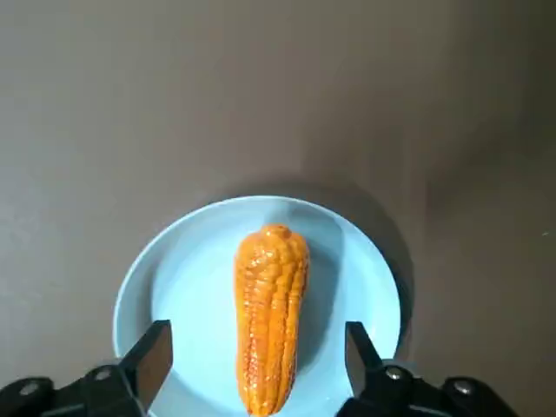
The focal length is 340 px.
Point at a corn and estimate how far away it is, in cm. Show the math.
Location: (272, 294)
Opposite edges: (236, 319), (298, 321)
Span in pixels = sqrt((298 - 236)^2 + (321 - 319)^2) = 62 px
Physical span ≈ 3.7 cm
Depth = focal length * physical span / span in pixels = 340 * 3.7 / 62 = 20.3 cm
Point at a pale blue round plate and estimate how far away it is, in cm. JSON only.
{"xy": [357, 278], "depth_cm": 22.8}
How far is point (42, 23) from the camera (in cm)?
18.2
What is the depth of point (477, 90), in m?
0.21
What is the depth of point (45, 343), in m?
0.22
